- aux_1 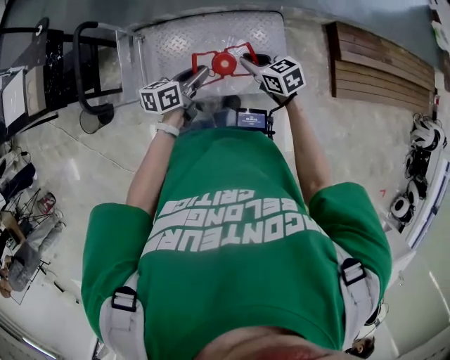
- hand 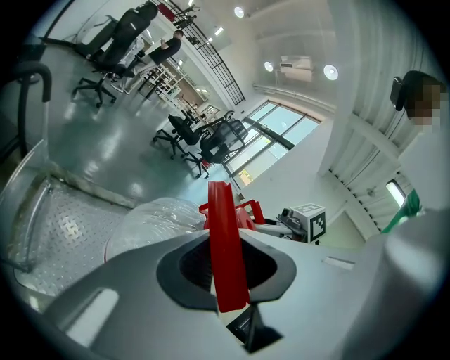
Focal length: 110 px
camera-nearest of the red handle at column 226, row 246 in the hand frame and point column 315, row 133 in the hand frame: the red handle at column 226, row 246 in the hand frame
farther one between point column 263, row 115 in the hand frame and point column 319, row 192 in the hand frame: point column 263, row 115 in the hand frame
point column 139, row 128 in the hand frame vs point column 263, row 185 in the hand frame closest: point column 139, row 128 in the hand frame
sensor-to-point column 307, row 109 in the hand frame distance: 333 cm
